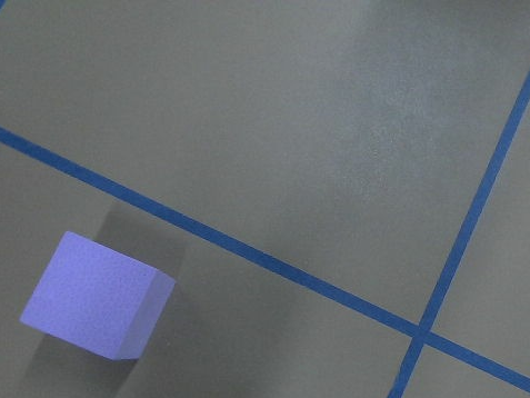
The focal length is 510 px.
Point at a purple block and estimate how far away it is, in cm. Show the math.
Pixel: (98, 299)
Opposite edges: (42, 275), (154, 324)
Apparent size = √((154 - 42)² + (324 - 275)²) = 122 px
True size ≈ 7.7 cm
Distance = focal length × true size / apparent size = 510 × 7.7 / 122 = 32.2 cm
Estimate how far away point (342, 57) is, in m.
0.41
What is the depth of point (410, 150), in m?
0.41
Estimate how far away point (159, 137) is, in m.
0.39
